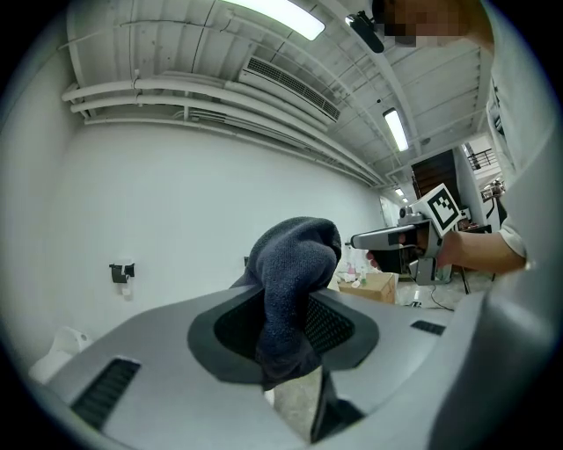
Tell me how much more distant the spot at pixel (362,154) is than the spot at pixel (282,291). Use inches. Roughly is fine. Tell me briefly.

That's about 90 inches.

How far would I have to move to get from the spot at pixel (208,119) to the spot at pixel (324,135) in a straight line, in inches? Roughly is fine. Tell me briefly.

That's roughly 56 inches.

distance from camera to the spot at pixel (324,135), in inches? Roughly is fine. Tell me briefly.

Roughly 60 inches from the viewpoint.

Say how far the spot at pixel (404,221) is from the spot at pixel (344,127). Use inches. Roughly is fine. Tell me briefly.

It's about 91 inches.

